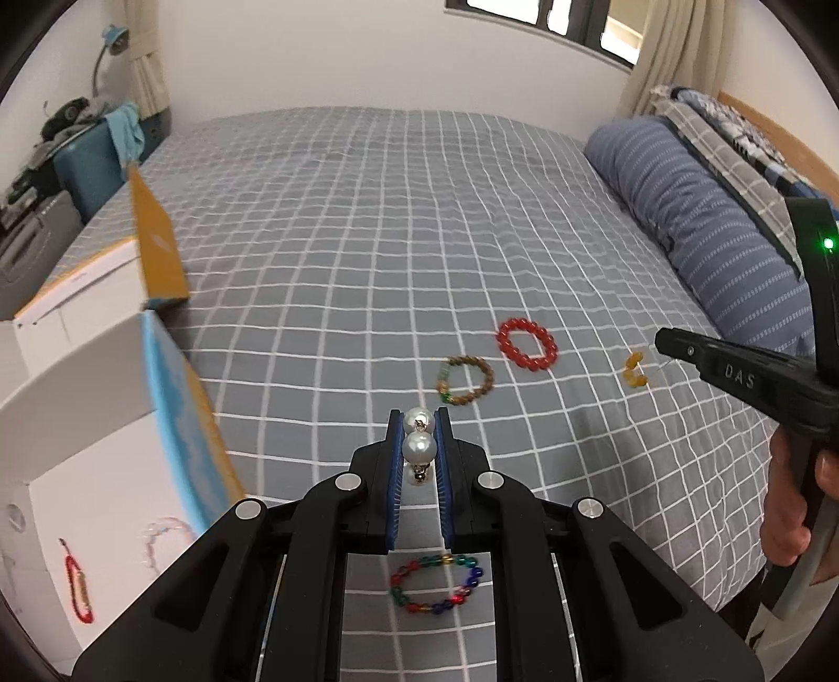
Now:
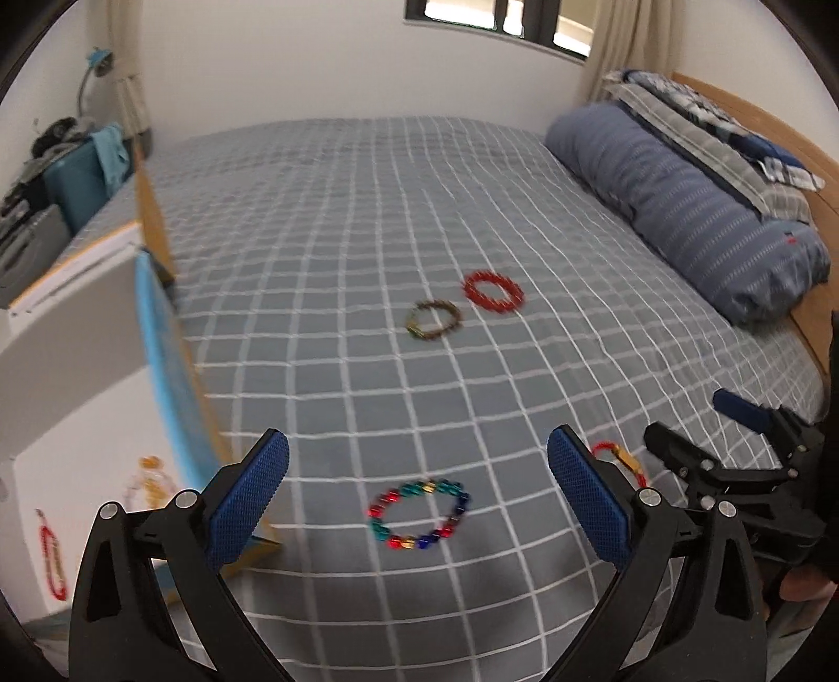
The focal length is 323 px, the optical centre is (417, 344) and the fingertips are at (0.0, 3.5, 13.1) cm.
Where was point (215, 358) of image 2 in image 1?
[234, 408]
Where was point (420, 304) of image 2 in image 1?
[453, 359]
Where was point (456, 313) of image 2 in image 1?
[489, 372]
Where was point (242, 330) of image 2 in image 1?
[262, 376]
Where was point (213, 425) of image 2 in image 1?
[237, 491]
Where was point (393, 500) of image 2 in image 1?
[413, 570]
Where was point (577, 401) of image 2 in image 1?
[596, 476]
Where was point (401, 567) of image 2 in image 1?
[416, 629]
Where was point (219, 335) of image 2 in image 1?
[238, 380]
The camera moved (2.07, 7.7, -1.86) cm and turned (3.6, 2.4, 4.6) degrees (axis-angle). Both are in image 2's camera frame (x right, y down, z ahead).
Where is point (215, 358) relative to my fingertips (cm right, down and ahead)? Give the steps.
In image 1: (234, 408)
Lens distortion: too large to triangulate
Estimated depth ≈ 27.3 cm
Right of the camera ≈ -19.8 cm
Down from the camera ≈ 1.3 cm
From the fingertips = (right, down, depth) − fingertips = (-19.8, 1.3, 27.3) − (0.0, 3.5, 13.1) = (-19.8, -2.2, 14.2) cm
Is that point where the fingertips would close? no
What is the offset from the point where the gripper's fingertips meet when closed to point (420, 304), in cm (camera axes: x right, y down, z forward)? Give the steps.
In image 1: (453, 359)
Lens distortion: small
With the camera's turn undone = (453, 359) rotated by (-3.6, -2.4, -4.6) degrees = (441, 377)
Disparity in y = 377 − 304 = 73 px
Pixels from centre = 377 − 344 = 33 px
Depth = (focal length × move down − pixels from centre × move ahead) ÷ disparity = (323 × 7.7 − 33 × (-1.86)) ÷ 73 = (2487.1 − (-61.38)) ÷ 73 = 2548.48 ÷ 73 = 34.9 cm
Right of the camera = (x − centre x) × depth ÷ focal length = (420 − 417) × 34.9 ÷ 323 = 0.3 cm
Down from the camera = (y − centre y) × depth ÷ focal length = (304 − 344) × 34.9 ÷ 323 = -4.3 cm
From the fingertips = (right, down, depth) − fingertips = (0.3, -4.3, 34.9) − (0.0, 3.5, 13.1) = (0.3, -7.8, 21.8) cm
Is that point where the fingertips would close? no
